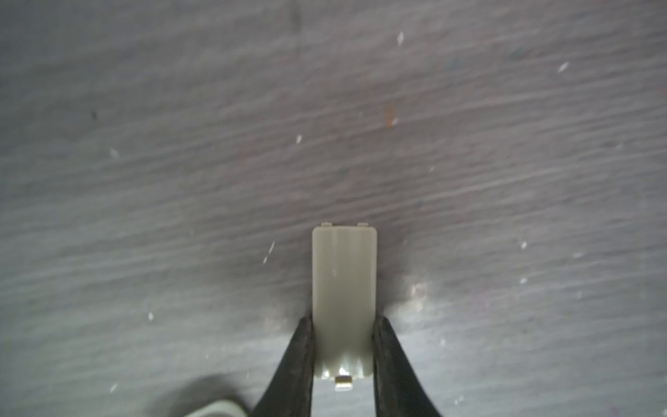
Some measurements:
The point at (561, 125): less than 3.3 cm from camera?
No
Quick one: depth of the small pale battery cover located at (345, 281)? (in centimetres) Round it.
9
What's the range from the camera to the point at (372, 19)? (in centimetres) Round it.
7
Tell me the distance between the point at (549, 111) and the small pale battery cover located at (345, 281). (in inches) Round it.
3
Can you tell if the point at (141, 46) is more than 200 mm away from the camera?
No
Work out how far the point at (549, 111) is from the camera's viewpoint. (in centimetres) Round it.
8
